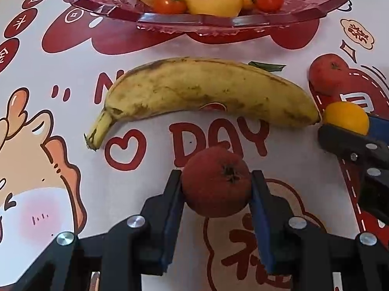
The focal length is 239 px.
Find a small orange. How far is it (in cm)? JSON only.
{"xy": [346, 117], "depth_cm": 14.7}
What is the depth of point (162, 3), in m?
0.18
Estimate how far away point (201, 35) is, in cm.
21.5
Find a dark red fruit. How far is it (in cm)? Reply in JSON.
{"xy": [216, 182], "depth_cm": 10.0}
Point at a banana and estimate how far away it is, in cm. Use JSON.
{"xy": [210, 93], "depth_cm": 14.8}
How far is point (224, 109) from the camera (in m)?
0.16
